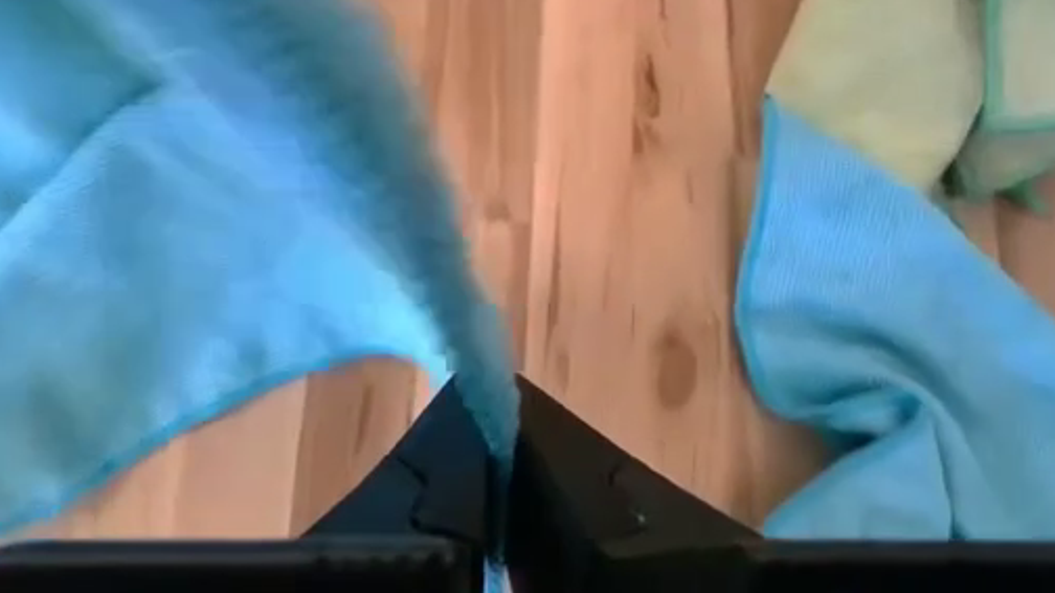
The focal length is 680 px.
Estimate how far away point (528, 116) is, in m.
0.277
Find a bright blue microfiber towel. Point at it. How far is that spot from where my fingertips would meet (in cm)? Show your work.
Where the fingertips would meet: at (496, 403), depth ~ 11.0 cm
Bright blue microfiber towel: at (905, 353), depth ~ 24.6 cm
Forward = object depth - fingertip depth = 24.6 - 11.0 = 13.6 cm
Right of the fingertips ~ 16.2 cm
Down from the fingertips ~ 0.6 cm
Straight-line distance = sqrt(forward**2 + right**2 + down**2) = sqrt(13.6**2 + 16.2**2 + 0.6**2) = 21.2 cm
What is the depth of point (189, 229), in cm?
23.4
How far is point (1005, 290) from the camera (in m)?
0.246
